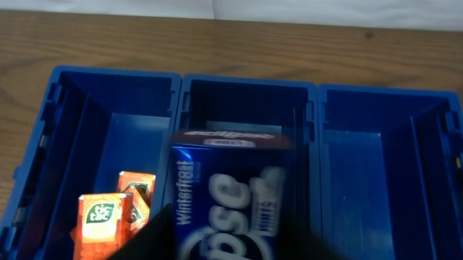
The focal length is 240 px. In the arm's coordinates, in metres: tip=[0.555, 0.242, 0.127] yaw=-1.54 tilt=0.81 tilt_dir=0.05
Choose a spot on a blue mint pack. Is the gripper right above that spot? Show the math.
Blue mint pack: pixel (235, 195)
Going straight down, the gripper lands at: (231, 204)
Gap right in the picture ≈ 0.002 m
Gap up in the picture ≈ 0.002 m
Picture right, in the arm's axes = (cos(yaw), sin(yaw)) = (cos(-1.54), sin(-1.54)) = (0.031, -1.000)
Picture up, in the arm's axes = (-sin(yaw), cos(yaw)) = (1.000, 0.031)
Move = gap right × picture right + gap up × picture up = 0.002 × (0.031, -1.000) + 0.002 × (1.000, 0.031) = (0.002, -0.002) m
Target = tip + move = (0.555, 0.242) + (0.002, -0.002) = (0.557, 0.240) m
Distance to move = √(0.002² + (-0.002)²) = 0.003 m
Lined up (within 0.02 m)? 0.003 < 0.02, so yes
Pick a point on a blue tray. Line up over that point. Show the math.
Blue tray: pixel (317, 108)
Going straight down, the gripper lands at: (231, 204)
Gap right in the picture ≈ 0.060 m
Gap up in the picture ≈ 0.068 m
Picture right, in the arm's axes = (cos(yaw), sin(yaw)) = (cos(-1.54), sin(-1.54)) = (0.031, -1.000)
Picture up, in the arm's axes = (-sin(yaw), cos(yaw)) = (1.000, 0.031)
Move = gap right × picture right + gap up × picture up = 0.060 × (0.031, -1.000) + 0.068 × (1.000, 0.031) = (0.070, -0.058) m
Target = tip + move = (0.555, 0.242) + (0.070, -0.058) = (0.625, 0.184) m
Distance to move = √(0.070² + (-0.058)²) = 0.091 m
Lined up before the move (within 0.02 m)? 0.091 ≥ 0.02, so no
